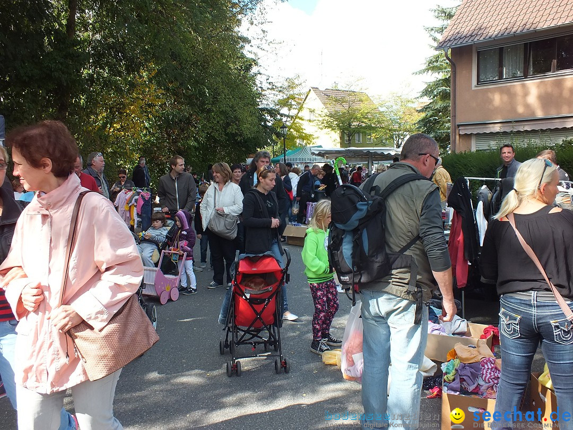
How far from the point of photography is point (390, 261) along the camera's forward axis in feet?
10.0

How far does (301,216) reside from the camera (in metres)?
15.2

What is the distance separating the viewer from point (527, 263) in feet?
9.90

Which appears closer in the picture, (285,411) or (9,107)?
(285,411)

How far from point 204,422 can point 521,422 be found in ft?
7.51

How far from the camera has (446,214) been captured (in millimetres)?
7473

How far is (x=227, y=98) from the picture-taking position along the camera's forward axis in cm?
2297

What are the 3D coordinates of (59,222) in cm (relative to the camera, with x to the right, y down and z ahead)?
(-104, 3, 225)

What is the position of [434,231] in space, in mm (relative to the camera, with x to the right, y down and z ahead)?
(888, 97, 2945)

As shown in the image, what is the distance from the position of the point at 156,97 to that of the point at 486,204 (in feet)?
53.7

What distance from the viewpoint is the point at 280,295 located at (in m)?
5.04

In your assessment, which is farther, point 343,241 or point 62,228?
point 343,241

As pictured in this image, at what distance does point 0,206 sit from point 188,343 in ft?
9.48

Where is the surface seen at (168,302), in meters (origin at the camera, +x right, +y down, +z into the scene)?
(-1.74, 1.28, 7.21)

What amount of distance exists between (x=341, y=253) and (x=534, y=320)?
4.02ft

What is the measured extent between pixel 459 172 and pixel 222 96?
12462 millimetres

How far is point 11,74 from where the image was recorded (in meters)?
10.8

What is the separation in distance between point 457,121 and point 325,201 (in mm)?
15494

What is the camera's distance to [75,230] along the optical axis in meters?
2.24

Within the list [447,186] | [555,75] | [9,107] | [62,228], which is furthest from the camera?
[555,75]

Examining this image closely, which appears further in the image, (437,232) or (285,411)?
(285,411)

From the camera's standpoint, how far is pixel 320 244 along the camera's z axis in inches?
196

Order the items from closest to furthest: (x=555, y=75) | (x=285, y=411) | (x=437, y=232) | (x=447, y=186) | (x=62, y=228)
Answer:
1. (x=62, y=228)
2. (x=437, y=232)
3. (x=285, y=411)
4. (x=447, y=186)
5. (x=555, y=75)
